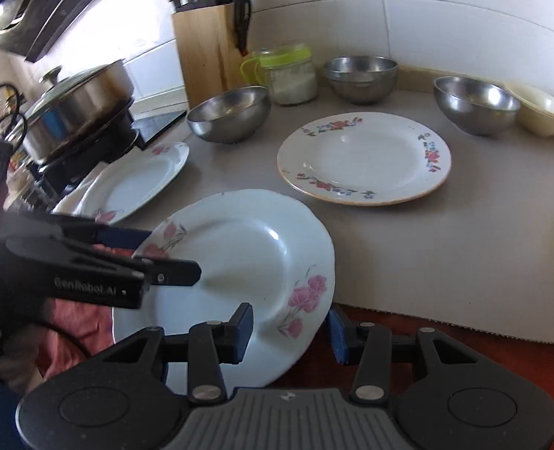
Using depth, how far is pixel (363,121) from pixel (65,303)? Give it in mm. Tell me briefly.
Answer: It's about 409 millimeters.
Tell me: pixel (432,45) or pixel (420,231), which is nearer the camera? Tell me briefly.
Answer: Pixel (420,231), it seems.
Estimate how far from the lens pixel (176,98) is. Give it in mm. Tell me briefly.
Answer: It's about 630 millimeters away.
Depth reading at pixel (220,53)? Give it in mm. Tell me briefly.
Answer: Roughly 410 millimeters.
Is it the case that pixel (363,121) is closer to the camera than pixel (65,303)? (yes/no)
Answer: no
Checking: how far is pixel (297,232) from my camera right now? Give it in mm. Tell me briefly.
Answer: Pixel (297,232) sits about 179 millimeters away.
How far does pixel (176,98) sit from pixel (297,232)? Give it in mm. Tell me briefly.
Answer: Best guess: 625 millimeters.
